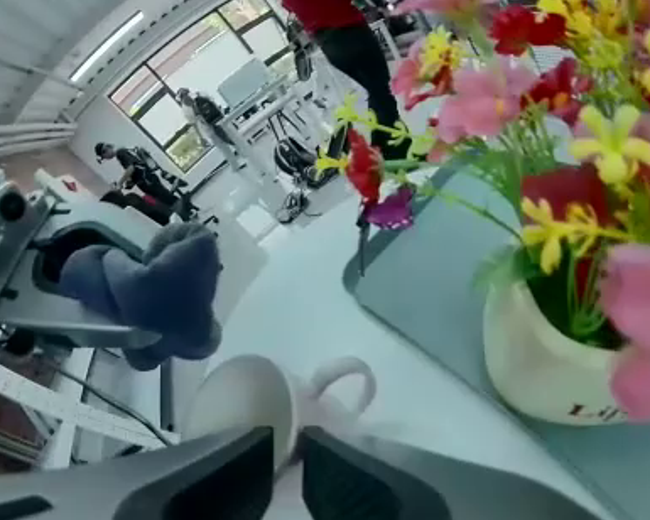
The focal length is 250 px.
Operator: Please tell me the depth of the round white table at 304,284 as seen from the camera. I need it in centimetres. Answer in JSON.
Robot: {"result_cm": 29.8}
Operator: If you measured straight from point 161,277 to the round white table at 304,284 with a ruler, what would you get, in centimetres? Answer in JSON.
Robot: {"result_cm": 20.9}
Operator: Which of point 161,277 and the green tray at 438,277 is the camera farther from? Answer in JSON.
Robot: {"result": "green tray at 438,277"}
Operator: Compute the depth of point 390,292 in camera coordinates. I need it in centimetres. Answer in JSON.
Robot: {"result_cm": 23.1}
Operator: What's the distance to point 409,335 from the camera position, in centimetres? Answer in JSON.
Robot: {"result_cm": 19.3}
